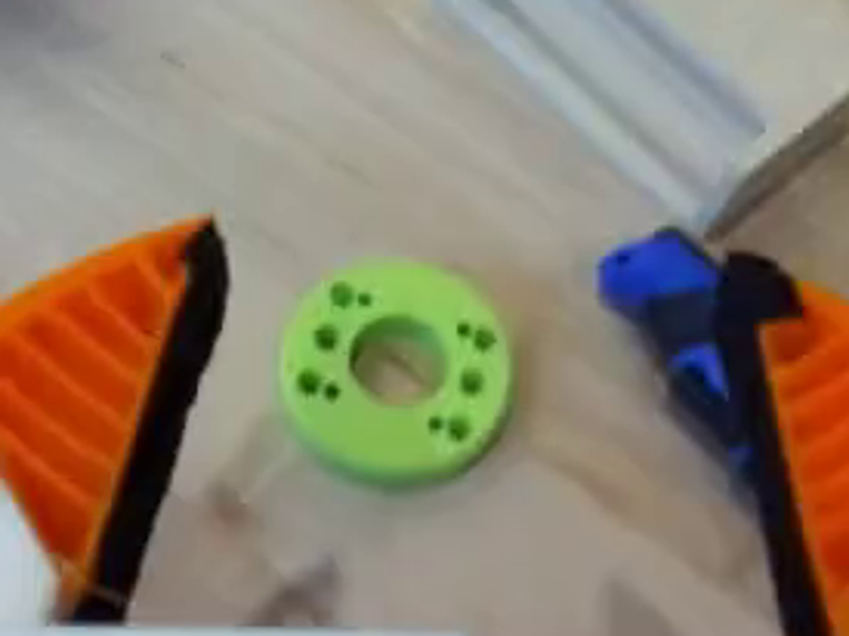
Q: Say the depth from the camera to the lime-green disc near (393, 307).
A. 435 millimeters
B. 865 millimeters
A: A
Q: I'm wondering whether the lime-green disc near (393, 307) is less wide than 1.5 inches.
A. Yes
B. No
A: B
